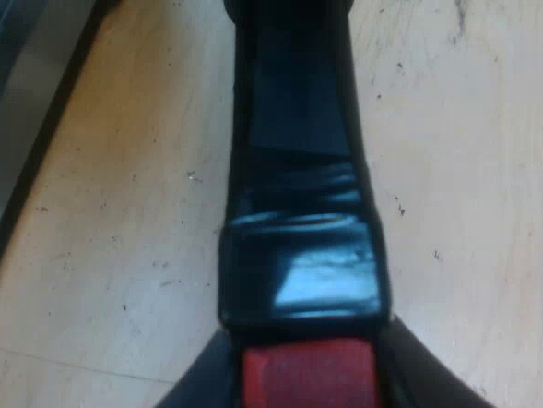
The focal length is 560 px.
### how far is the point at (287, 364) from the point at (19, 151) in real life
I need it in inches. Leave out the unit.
7.9

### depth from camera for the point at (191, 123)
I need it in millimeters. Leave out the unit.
280

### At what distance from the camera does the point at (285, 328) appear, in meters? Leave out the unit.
0.087

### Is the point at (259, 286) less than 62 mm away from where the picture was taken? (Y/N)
N.

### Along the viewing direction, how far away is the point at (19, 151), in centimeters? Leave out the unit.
24.6

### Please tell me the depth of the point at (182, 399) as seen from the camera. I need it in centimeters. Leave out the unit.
8.1

